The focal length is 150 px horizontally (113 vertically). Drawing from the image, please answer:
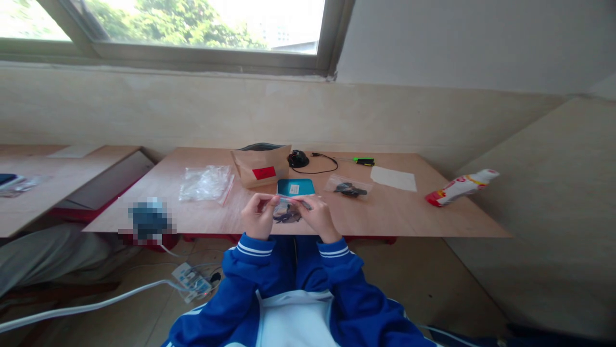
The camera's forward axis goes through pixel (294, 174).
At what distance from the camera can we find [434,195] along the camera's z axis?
522mm

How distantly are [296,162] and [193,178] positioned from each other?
0.413m

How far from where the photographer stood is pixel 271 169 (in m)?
0.487

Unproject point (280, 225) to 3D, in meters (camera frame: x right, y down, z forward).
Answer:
(-0.041, 0.202, 0.457)

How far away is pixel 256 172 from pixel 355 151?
1.784 feet

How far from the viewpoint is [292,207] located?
347 millimetres

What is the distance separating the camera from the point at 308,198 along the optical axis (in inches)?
12.73

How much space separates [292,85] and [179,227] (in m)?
0.707

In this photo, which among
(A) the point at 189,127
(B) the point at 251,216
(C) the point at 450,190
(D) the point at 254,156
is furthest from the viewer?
(A) the point at 189,127

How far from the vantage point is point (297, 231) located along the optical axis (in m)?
0.456

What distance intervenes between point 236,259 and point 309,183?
38.2 cm

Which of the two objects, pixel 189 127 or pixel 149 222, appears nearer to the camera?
pixel 149 222

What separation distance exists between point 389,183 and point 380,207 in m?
0.158

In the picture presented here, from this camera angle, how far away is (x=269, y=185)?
1.842 feet

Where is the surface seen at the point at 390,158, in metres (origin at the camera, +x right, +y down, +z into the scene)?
(0.470, -0.102, 0.752)

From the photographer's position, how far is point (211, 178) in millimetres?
568

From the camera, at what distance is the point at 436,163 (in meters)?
0.823

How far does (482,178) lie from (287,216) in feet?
1.750

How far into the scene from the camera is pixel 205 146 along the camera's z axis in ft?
2.472

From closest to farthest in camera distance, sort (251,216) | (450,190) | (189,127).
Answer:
1. (251,216)
2. (450,190)
3. (189,127)

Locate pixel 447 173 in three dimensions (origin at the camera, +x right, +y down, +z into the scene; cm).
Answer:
(88.3, -0.7, 88.3)

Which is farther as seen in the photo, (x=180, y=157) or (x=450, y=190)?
(x=180, y=157)

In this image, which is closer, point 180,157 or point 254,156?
point 254,156
